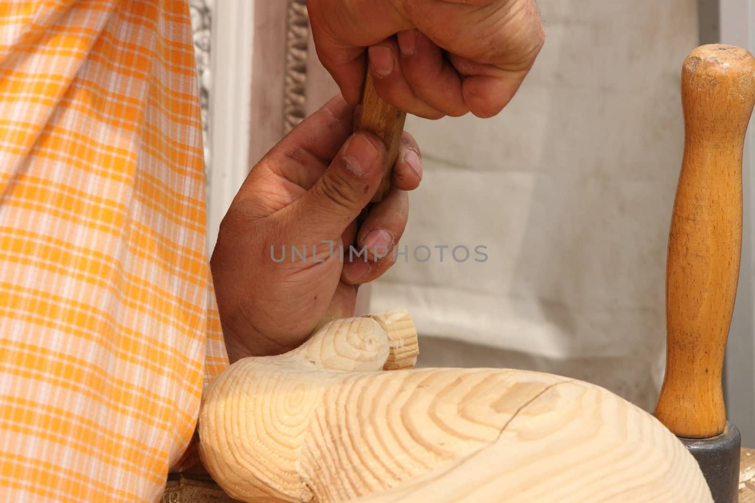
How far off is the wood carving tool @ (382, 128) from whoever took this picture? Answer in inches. 22.6 inches
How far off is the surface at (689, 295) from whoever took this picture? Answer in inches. 22.1 inches
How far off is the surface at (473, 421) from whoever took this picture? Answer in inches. 16.0 inches
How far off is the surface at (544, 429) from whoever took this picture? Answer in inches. 15.7 inches
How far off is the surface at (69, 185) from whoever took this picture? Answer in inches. 18.3 inches
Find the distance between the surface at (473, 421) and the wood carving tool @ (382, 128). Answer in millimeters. 218 millimeters
